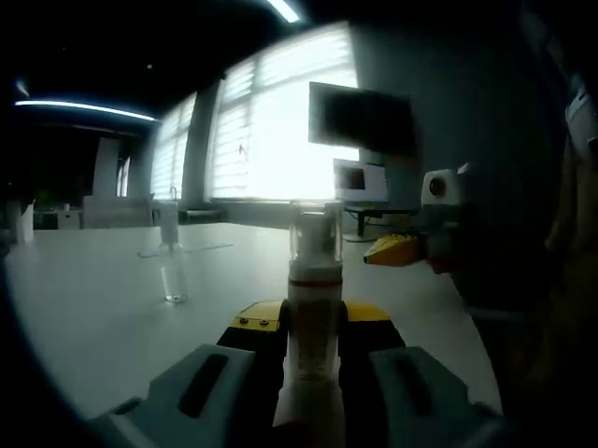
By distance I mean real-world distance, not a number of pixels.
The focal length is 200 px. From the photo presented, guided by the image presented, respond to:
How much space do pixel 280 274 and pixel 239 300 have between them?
0.382 feet

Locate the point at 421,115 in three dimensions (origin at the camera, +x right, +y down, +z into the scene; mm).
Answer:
(723, -632, 957)

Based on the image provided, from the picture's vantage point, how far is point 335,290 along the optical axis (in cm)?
9.1

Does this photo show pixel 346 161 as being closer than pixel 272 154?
Yes

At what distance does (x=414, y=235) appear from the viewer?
185 millimetres

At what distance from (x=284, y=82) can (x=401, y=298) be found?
195.6 cm

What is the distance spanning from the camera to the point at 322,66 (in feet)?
4.512

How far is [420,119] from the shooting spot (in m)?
0.968

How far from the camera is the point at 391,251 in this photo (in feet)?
0.577

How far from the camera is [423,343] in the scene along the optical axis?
12.6 cm

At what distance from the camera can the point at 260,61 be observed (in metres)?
1.747

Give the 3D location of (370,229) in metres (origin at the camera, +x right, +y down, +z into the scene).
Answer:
(0.379, 0.073, 1.116)

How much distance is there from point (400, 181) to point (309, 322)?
117.8 cm

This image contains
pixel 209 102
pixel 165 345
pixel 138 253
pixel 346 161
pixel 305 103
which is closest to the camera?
pixel 165 345

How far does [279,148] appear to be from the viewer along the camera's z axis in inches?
61.93

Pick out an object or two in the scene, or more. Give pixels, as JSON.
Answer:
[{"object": "white table", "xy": [93, 309]}]

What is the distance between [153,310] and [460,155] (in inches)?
54.03

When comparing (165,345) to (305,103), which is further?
(305,103)
